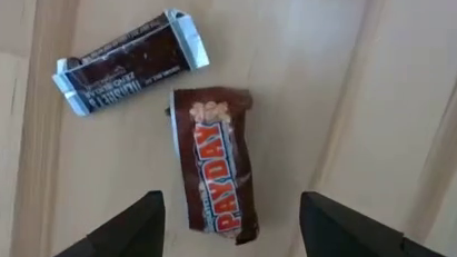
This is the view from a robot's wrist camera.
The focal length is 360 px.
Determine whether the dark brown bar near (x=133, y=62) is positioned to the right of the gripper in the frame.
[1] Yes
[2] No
[2] No

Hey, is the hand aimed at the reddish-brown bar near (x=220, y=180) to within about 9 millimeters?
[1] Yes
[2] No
[2] No

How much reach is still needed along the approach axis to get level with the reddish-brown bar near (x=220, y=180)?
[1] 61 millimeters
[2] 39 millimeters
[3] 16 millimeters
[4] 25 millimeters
[1] 61 millimeters

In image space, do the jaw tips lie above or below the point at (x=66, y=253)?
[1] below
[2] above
[2] above

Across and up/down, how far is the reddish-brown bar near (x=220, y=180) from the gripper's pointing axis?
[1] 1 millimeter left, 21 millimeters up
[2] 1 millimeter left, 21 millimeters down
[2] 1 millimeter left, 21 millimeters down

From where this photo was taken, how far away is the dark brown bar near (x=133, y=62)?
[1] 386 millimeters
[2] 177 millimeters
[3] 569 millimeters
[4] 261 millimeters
[2] 177 millimeters

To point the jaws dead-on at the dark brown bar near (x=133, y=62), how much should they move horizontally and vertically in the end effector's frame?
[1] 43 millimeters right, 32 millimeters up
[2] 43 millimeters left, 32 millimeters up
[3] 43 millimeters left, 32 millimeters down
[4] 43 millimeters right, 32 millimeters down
[2] 43 millimeters left, 32 millimeters up

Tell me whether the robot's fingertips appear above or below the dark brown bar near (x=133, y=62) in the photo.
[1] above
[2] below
[2] below

